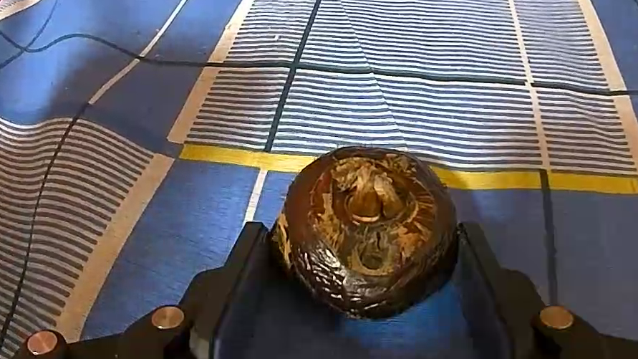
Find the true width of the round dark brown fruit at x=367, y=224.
About 45 mm
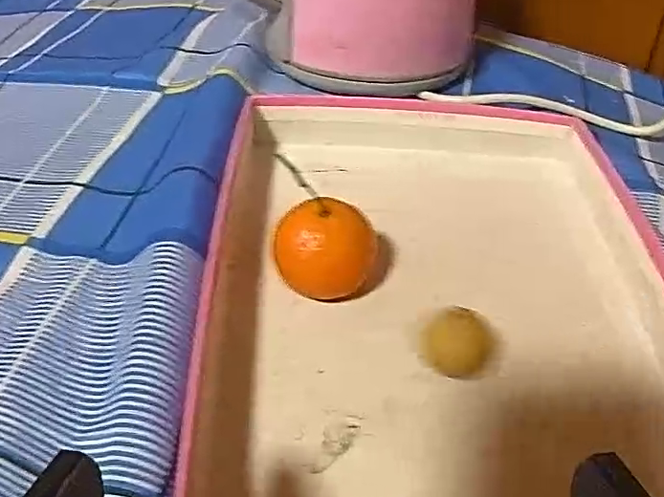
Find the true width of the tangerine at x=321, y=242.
About 40 mm
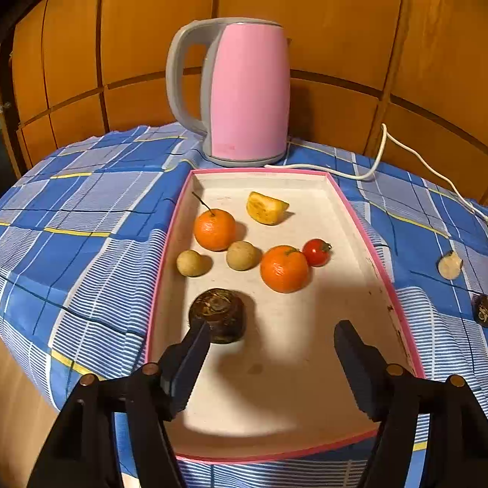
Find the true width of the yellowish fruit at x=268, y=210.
About 29 mm
